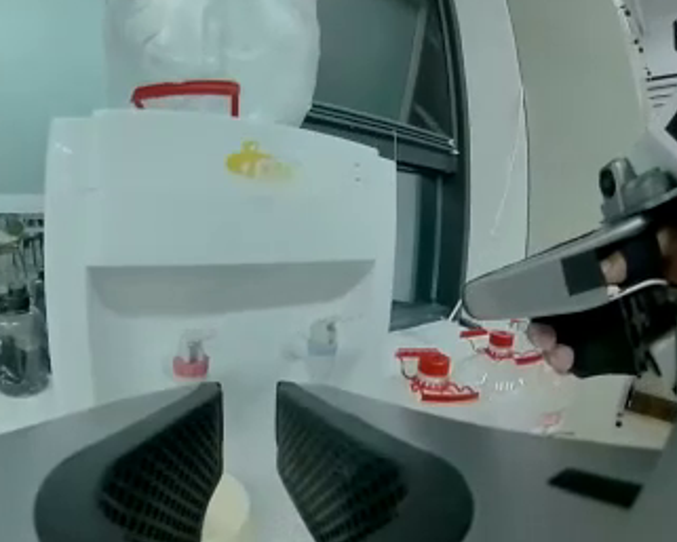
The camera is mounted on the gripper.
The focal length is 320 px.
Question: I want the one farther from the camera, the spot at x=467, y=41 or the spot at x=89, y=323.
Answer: The spot at x=467, y=41 is the more distant one.

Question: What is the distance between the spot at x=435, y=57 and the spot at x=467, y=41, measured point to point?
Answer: It's about 0.16 meters.

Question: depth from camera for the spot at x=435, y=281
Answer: The camera is 1.49 meters from the spot at x=435, y=281.

